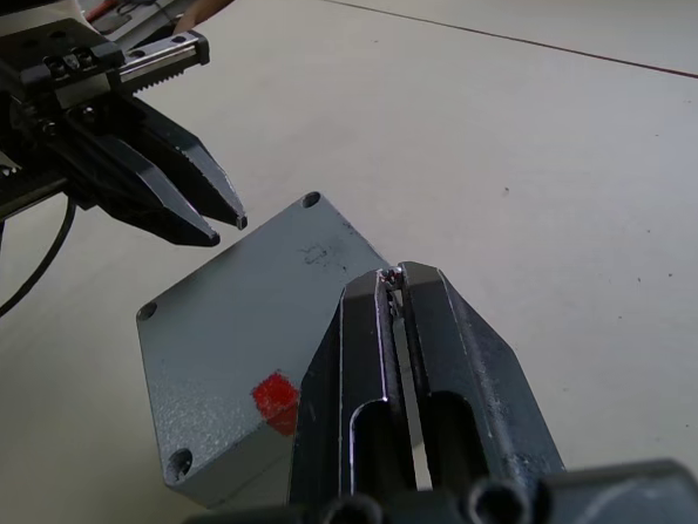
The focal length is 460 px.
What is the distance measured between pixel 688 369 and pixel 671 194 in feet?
0.251

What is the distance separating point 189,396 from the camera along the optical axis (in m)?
0.129

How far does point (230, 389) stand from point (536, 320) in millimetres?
102

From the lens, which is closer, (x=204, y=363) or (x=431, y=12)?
(x=204, y=363)

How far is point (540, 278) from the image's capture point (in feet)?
0.543

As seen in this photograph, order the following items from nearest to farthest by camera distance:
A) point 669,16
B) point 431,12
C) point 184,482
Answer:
point 184,482
point 669,16
point 431,12

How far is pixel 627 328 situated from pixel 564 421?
0.038 m

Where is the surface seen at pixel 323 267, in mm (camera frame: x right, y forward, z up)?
(-7, 131, -2)

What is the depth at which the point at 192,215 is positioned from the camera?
0.157 metres

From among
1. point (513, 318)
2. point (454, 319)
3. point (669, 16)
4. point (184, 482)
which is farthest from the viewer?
point (669, 16)

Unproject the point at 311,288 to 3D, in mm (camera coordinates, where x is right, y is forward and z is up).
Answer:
(-10, 128, -7)

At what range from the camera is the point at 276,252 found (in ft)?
0.477

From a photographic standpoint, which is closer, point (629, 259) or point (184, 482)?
point (184, 482)

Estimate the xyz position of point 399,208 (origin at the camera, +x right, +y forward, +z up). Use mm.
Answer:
(24, 215, 25)

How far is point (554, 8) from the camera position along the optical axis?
0.297m

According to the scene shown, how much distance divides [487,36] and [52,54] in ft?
0.843

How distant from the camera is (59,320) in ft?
0.961

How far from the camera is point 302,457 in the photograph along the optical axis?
6.2cm

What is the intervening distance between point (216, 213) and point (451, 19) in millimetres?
264

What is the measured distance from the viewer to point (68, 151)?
0.159 m

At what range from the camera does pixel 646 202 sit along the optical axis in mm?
173

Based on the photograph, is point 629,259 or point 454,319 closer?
point 454,319

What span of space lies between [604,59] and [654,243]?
13.9 centimetres
